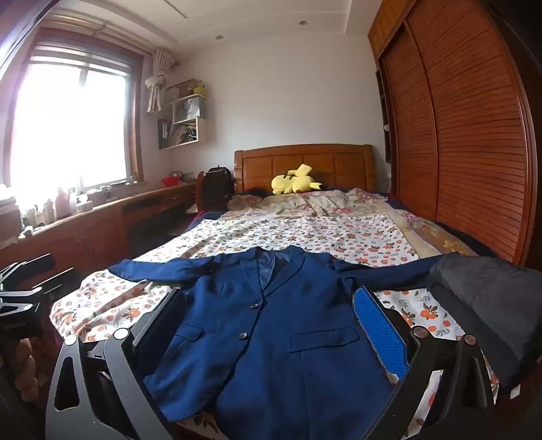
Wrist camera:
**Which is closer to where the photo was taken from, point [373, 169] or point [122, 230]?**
point [122, 230]

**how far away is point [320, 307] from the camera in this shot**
0.44 m

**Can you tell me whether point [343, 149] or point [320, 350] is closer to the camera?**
point [320, 350]

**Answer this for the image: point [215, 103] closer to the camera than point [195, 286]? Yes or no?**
no

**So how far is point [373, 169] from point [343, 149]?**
0.38 m

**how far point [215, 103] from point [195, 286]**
2.29 m

